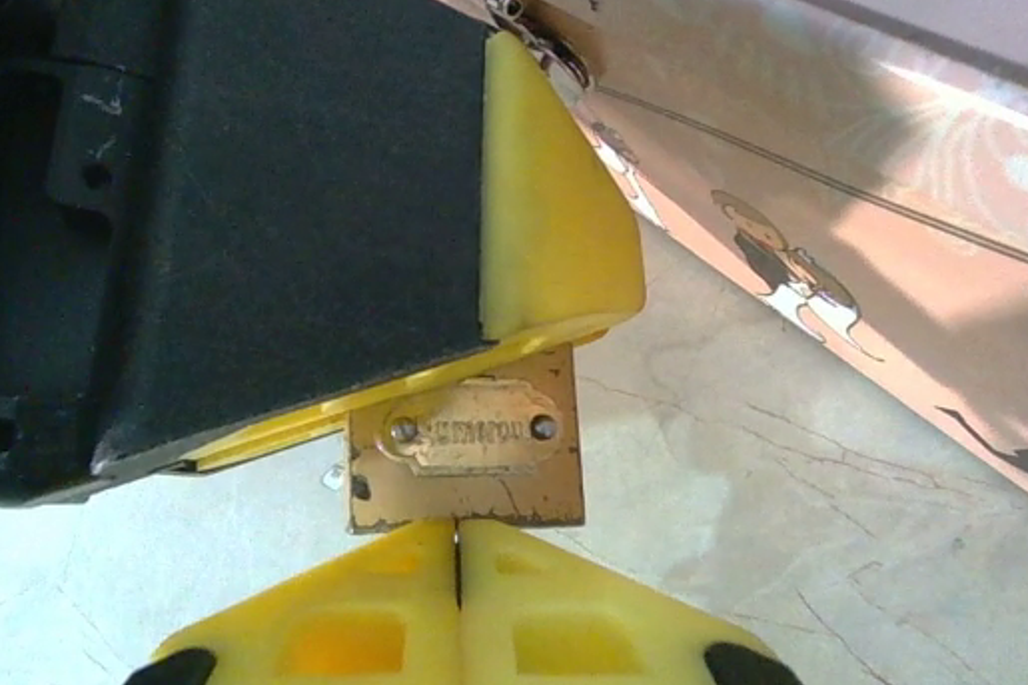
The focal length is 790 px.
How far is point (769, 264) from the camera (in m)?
0.122
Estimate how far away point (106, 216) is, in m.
0.074
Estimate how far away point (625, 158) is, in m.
0.137
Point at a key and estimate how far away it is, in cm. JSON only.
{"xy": [456, 532], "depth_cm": 8.6}
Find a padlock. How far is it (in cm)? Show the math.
Position in the image: (466, 466)
Endpoints: (346, 453), (577, 435)
Size in the image = √((577 - 346)² + (453 - 435)²) = 232 px
Real size ≈ 2.7 cm
Distance = focal length × real size / size in the image = 790 × 2.7 / 232 = 9.2 cm
